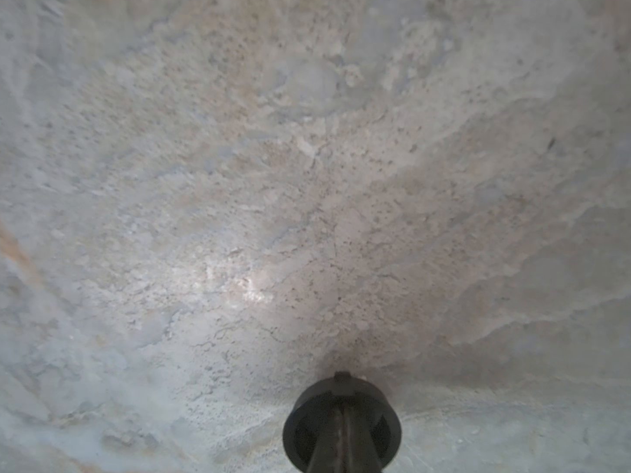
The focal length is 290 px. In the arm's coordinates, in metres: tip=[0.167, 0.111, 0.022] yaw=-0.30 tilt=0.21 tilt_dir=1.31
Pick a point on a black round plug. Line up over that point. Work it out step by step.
Black round plug: at (299, 429)
Where the gripper would land: (344, 394)
Error right in the image ≈ -0.015 m
Error up in the image ≈ -0.007 m
Image right, in the arm's axes = (cos(yaw), sin(yaw)) = (cos(-0.30), sin(-0.30)) = (0.955, -0.296)
Image up, in the arm's axes = (-sin(yaw), cos(yaw)) = (0.296, 0.955)
Move = error right × image right + error up × image up = -0.015 × (0.955, -0.296) + (-0.007) × (0.296, 0.955) = (-0.016, -0.002) m
Goal = tip + move = (0.167, 0.111) + (-0.016, -0.002) = (0.151, 0.109) m
Length of the move = √((-0.016)² + (-0.002)²) = 0.016 m
Lined up already (within 0.02 m)? 0.016 < 0.02, so yes
